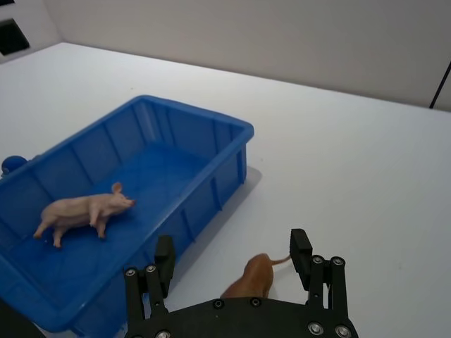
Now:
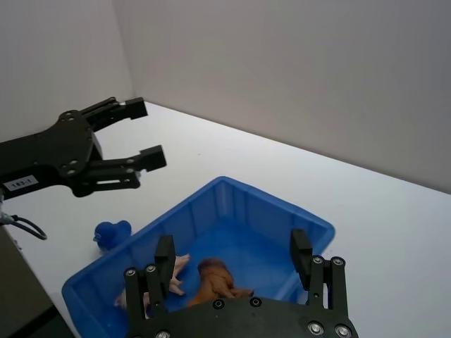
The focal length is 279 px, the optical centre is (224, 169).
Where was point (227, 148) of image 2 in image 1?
[162, 79]
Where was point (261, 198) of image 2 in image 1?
[180, 110]
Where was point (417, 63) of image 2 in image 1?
out of view
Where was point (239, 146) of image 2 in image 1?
[174, 77]
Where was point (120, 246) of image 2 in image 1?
[20, 170]
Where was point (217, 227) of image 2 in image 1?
[145, 152]
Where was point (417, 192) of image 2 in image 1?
[349, 100]
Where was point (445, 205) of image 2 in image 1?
[374, 108]
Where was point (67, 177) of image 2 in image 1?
out of view
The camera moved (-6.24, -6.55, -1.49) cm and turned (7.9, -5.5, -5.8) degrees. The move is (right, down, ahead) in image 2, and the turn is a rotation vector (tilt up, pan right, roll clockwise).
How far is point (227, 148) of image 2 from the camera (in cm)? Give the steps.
In image 1: (162, 79)
Lens distortion: small
Without the rotation = (162, 79) rotated by (-7.9, 5.5, 5.8) degrees = (198, 117)
Shift in y = 117 - 148 = -31 px
Pixels from centre = 117 - 169 = -52 px
Depth = (focal length * move down - pixels from centre * move ahead) / shift = (279 * (-6.55) - (-52) * (-1.49)) / (-31) = (-1827.45 - 77.48) / (-31) = -1904.93 / (-31) = 61.4 cm
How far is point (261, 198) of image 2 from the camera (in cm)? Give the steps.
In image 1: (180, 110)
Lens distortion: small
Without the rotation = (180, 110) rotated by (-7.9, 5.5, 5.8) degrees = (212, 147)
Shift in y = 147 - 198 = -51 px
Pixels from centre = 147 - 169 = -22 px
Depth = (focal length * move down - pixels from centre * move ahead) / shift = (279 * (-6.55) - (-22) * (-1.49)) / (-51) = (-1827.45 - 32.78) / (-51) = -1860.23 / (-51) = 36.5 cm
